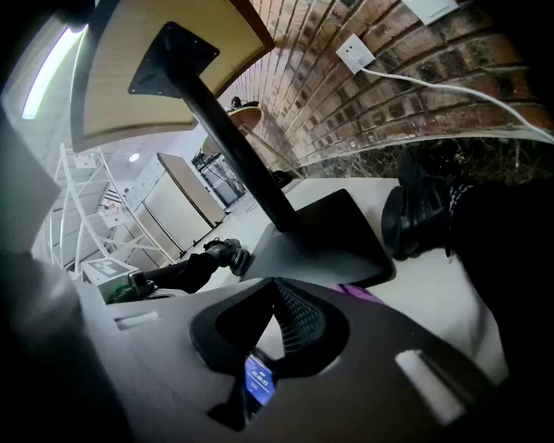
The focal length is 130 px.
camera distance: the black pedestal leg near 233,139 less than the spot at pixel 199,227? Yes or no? yes
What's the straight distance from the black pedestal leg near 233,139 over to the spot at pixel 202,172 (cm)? around 544.8cm
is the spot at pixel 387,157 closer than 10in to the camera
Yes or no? no
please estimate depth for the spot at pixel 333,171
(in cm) around 69.8cm
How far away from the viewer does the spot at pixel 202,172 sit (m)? around 4.659m
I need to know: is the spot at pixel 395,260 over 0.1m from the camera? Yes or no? yes
